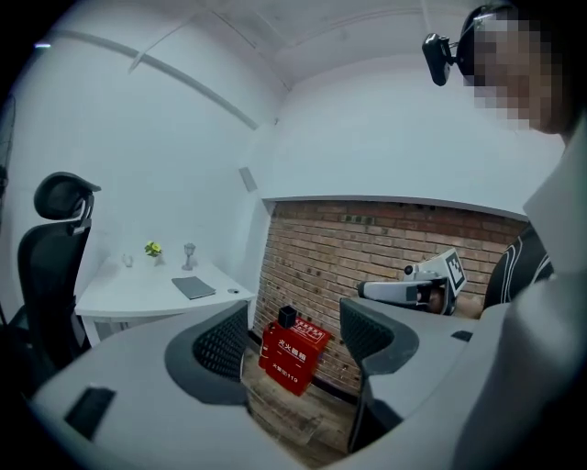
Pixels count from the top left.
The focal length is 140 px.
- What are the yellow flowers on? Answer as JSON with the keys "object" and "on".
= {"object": "yellow flowers", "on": "white desk"}
- Work out how far the point at x=272, y=307 is from the camera's viewpoint. Use inches.
= 43.8
- which of the point at x=359, y=165 and the point at x=235, y=224 does the camera see from farther away
= point at x=235, y=224
- The notebook near x=194, y=286 is how far from the camera? Use inches.
= 23.1
- As seen in the photo, which lies farther from the camera: the point at x=228, y=110 or the point at x=274, y=134?
= point at x=274, y=134
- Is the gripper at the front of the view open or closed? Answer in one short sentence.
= The gripper is open.
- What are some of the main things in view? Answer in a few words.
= Office chair, white desk, red box, brick wall, person
